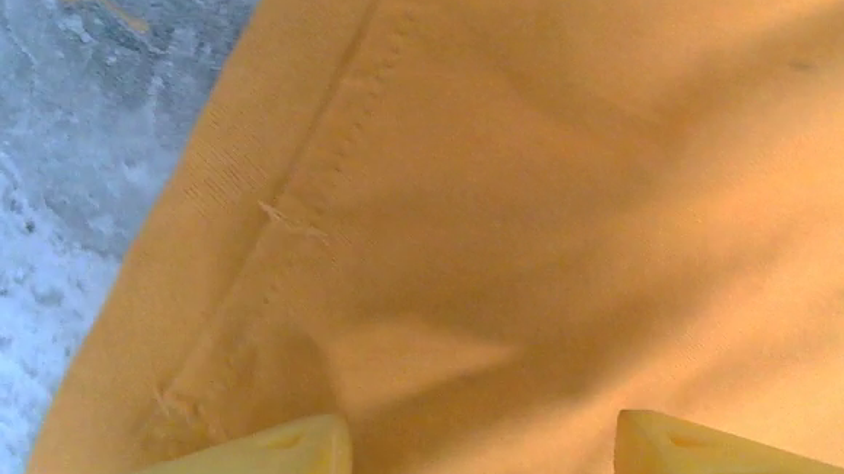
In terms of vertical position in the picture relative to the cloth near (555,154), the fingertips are further down.
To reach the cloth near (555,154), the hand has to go right.
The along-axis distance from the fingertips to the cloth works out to 0.03m.
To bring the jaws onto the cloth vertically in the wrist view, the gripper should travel 0.04m up.
